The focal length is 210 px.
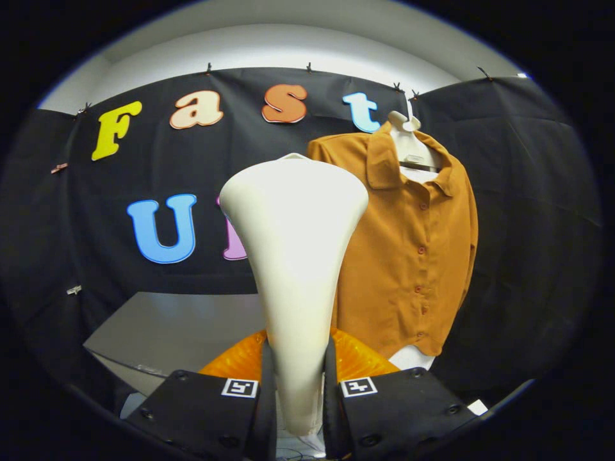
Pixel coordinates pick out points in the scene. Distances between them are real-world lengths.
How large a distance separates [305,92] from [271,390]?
3.621 ft

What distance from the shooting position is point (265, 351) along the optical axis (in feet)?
0.316

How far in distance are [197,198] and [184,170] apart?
0.481 ft

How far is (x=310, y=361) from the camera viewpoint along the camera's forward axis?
9.5cm

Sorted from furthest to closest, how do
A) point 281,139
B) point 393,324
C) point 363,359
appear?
point 281,139
point 393,324
point 363,359

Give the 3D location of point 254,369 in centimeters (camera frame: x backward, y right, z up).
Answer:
(-7.8, -2.5, -7.7)

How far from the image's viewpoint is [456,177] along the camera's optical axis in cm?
37.8

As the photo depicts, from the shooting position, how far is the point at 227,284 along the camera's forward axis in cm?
85.3

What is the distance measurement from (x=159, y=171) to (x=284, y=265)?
2.859ft

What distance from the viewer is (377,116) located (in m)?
0.925

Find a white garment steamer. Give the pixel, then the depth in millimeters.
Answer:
[296, 256], 100 millimeters

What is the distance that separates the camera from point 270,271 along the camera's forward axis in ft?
0.331

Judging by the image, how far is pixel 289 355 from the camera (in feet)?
0.311

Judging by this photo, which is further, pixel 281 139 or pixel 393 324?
pixel 281 139

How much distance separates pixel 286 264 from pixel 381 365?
0.255ft

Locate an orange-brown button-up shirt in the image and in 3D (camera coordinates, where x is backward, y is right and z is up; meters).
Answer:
(411, 249), at (-0.378, 0.206, -0.041)

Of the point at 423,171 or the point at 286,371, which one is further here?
the point at 423,171

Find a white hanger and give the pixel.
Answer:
(410, 137)

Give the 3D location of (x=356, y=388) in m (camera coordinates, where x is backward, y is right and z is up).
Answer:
(-0.056, 0.020, -0.069)

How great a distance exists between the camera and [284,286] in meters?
0.099
